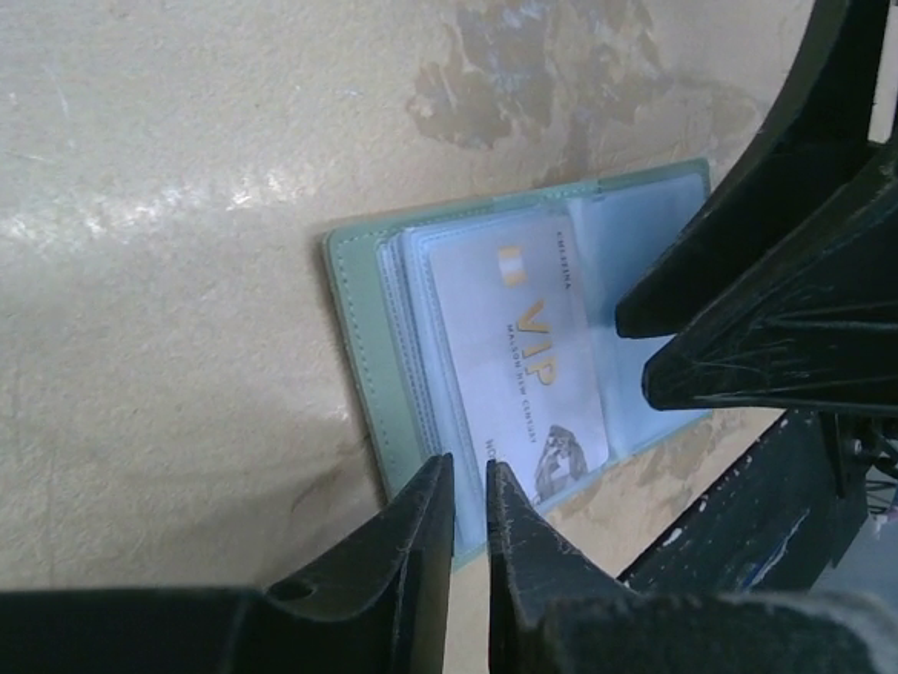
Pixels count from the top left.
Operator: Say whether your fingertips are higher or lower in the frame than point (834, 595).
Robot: higher
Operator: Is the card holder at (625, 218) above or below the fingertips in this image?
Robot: above
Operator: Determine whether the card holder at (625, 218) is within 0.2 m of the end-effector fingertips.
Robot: yes
